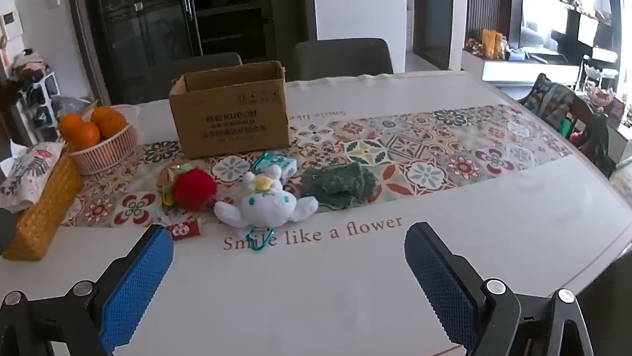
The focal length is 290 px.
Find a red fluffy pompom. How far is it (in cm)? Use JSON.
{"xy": [195, 190], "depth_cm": 45.6}
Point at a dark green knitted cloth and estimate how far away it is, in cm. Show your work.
Location: (337, 184)
Opposite edges: (300, 191), (375, 182)
Span in pixels = √((375 - 300)² + (191 - 182)²) = 76 px
Actual span ≈ 12.6 cm
Distance from the camera = focal length × actual span / span in pixels = 290 × 12.6 / 76 = 48.1 cm
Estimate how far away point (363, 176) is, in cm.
48.1
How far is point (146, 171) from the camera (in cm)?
58.6
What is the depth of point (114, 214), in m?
0.475
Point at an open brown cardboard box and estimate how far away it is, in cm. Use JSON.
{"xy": [232, 113], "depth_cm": 55.9}
